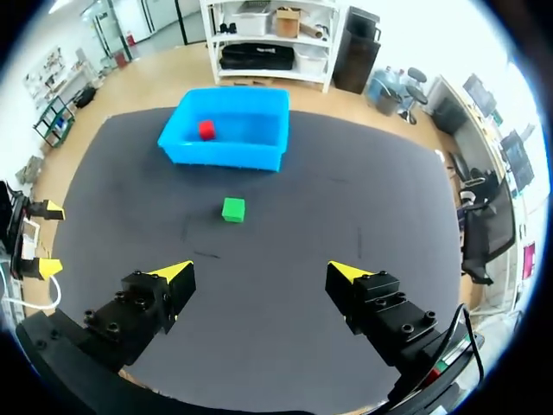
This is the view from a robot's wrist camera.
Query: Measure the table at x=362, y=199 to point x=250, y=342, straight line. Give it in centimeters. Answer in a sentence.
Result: Point x=250, y=342 lies at a distance from the table at x=362, y=199 of about 32.1 cm.
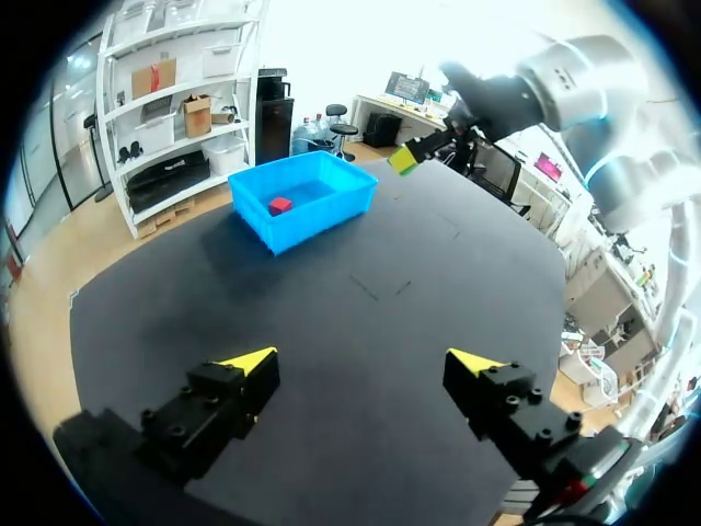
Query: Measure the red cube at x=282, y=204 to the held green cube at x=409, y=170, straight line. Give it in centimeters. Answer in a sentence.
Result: The held green cube at x=409, y=170 lies at a distance from the red cube at x=282, y=204 of about 23.1 cm.
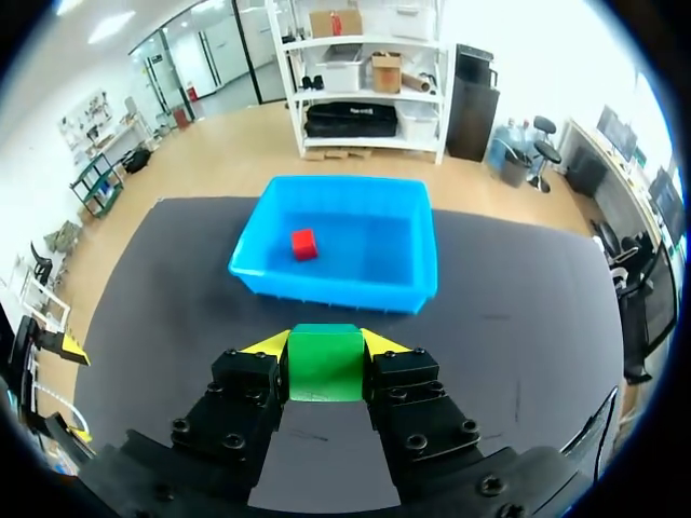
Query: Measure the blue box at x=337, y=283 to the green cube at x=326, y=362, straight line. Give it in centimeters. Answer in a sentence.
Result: The green cube at x=326, y=362 lies at a distance from the blue box at x=337, y=283 of about 12.3 cm.
